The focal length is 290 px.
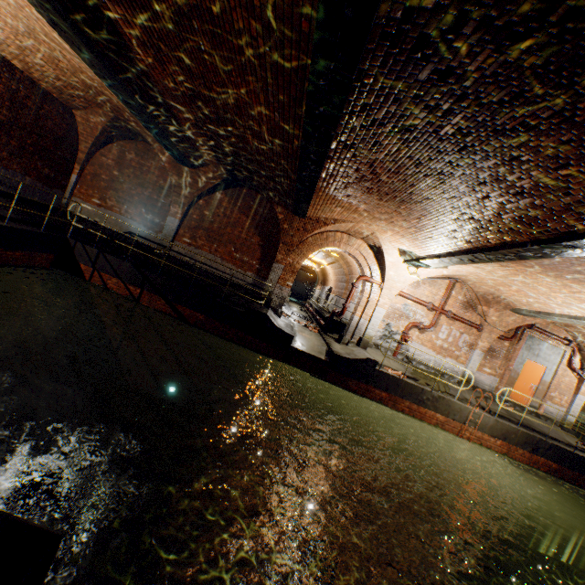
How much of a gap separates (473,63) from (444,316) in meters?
12.1

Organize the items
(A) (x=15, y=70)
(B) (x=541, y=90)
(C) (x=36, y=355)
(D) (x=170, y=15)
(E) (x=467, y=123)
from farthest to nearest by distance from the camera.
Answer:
1. (C) (x=36, y=355)
2. (A) (x=15, y=70)
3. (D) (x=170, y=15)
4. (E) (x=467, y=123)
5. (B) (x=541, y=90)

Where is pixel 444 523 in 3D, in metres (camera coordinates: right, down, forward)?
(5.90, 8.94, 11.34)

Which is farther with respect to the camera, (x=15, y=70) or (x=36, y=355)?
(x=36, y=355)

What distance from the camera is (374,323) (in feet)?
43.4

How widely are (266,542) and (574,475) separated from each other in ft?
40.9

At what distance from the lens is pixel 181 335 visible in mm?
10977

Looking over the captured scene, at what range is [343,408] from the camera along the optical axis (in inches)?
444

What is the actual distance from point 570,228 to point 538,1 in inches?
154

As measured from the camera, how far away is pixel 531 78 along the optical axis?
10.2ft

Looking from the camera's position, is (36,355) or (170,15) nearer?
(170,15)

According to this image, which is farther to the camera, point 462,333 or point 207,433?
point 462,333

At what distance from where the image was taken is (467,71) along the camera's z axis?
327cm

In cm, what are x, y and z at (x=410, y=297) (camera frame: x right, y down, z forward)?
(535, 23, 1322)

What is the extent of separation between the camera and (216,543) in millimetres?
7699

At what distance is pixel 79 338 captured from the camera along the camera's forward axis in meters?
10.9

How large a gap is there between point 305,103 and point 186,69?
3102 mm

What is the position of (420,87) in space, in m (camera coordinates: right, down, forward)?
(1.59, -2.56, 3.64)

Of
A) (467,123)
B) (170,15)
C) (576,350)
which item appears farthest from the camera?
(576,350)

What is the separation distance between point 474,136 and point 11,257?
1216 cm

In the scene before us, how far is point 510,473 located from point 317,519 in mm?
8086

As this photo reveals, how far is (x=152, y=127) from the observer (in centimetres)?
864

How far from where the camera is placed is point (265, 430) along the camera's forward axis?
1144 centimetres
